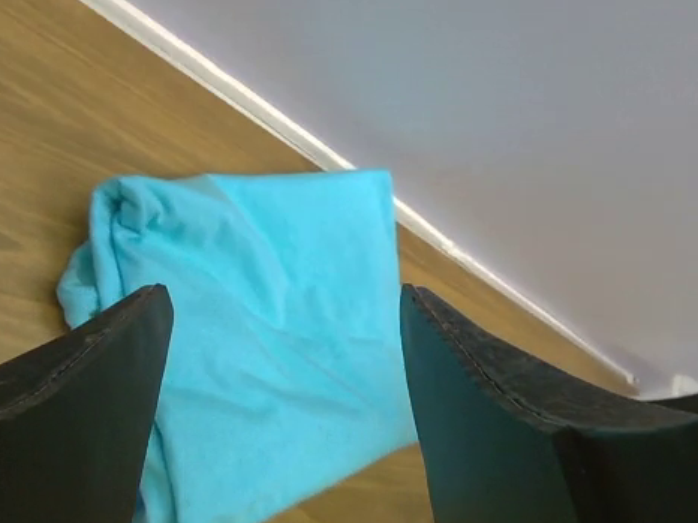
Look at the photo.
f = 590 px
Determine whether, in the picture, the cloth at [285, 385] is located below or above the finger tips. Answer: below
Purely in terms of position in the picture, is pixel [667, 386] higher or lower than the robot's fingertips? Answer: lower
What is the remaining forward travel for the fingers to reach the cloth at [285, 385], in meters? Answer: 0.066 meters
